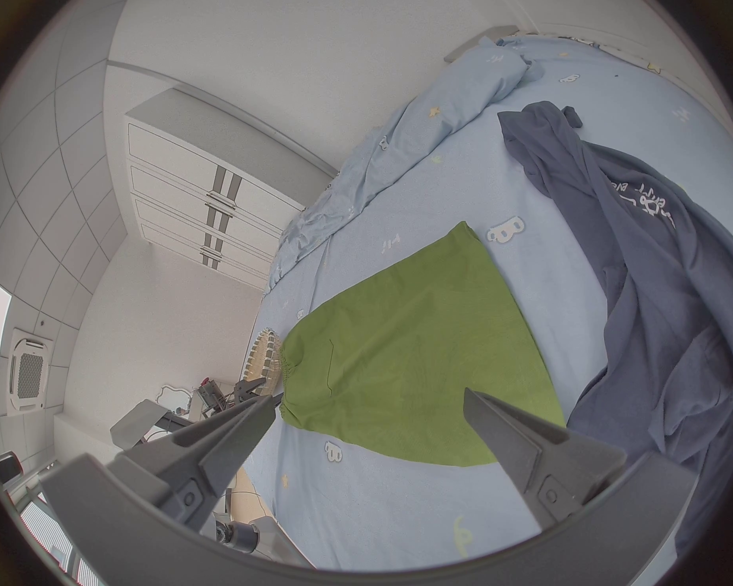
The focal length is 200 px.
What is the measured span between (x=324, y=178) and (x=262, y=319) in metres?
1.19

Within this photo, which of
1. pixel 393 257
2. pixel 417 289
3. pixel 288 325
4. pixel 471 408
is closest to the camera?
pixel 471 408

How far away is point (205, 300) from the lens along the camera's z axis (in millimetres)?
2653

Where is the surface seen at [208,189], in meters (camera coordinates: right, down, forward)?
(-1.128, -0.748, 1.144)

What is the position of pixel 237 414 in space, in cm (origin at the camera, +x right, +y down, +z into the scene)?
(-5.0, 4.7, 6.4)

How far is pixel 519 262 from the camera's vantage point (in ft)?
0.66

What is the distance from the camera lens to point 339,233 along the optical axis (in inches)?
26.69

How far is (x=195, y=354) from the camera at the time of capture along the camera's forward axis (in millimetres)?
2519

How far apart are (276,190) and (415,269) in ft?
4.18

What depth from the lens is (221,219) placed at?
4.615ft

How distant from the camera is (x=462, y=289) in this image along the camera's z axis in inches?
9.63

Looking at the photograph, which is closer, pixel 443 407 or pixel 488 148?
pixel 443 407

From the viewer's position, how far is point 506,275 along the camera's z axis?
0.688 ft

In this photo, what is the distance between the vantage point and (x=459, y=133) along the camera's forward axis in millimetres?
379

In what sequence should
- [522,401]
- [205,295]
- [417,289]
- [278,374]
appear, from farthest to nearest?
[205,295] → [278,374] → [417,289] → [522,401]

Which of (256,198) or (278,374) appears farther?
(256,198)

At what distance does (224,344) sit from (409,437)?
3.61m

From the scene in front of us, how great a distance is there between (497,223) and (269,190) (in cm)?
137.3

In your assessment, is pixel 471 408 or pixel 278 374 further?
pixel 278 374

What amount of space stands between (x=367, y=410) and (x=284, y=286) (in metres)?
0.87

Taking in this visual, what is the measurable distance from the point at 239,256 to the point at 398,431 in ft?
7.17

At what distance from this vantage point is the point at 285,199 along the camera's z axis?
49.36 inches

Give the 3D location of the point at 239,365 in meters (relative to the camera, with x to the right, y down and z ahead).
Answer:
(-2.095, 1.180, 2.910)
